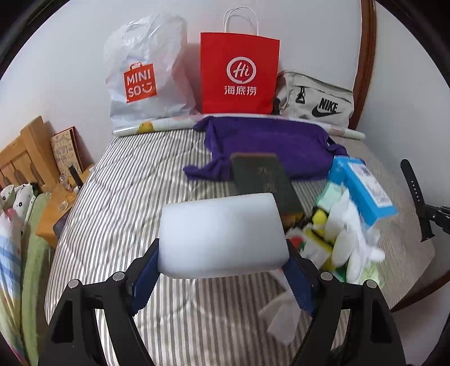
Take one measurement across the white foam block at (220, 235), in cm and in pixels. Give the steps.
Real span ≈ 5.0 cm
Edges: (216, 198), (225, 276)
Apparent span = √((225 - 216)² + (276 - 198)²) = 79 px
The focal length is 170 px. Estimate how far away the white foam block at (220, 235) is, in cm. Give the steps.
Depth = focal length × real span / apparent span = 170 × 5.0 / 79 = 10.8 cm
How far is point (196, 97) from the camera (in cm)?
47.4
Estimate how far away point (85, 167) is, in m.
0.611
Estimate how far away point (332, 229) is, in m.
0.179
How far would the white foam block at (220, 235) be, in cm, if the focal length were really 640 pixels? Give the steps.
Depth = focal length × real span / apparent span = 640 × 5.0 / 79 = 40.5 cm
